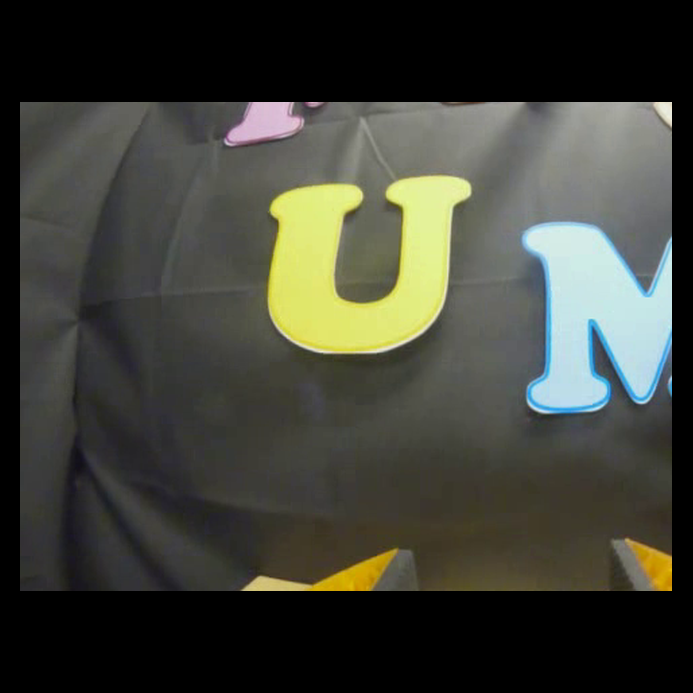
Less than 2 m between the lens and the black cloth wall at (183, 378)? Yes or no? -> Yes.
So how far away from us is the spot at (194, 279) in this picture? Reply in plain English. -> The spot at (194, 279) has a depth from the camera of 0.858 m.
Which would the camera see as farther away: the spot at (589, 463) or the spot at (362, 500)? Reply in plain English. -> Comparing how far the spot at (589, 463) and the spot at (362, 500) are from the camera, the farther is the spot at (362, 500).
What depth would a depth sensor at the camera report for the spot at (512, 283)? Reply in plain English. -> The depth at the spot at (512, 283) is 0.673 m.
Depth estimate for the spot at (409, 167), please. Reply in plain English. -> The spot at (409, 167) sits 0.785 m from the camera.
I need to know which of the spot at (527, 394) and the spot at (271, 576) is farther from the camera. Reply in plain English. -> Between the spot at (271, 576) and the spot at (527, 394), the one that lies farther from the camera is the spot at (271, 576).
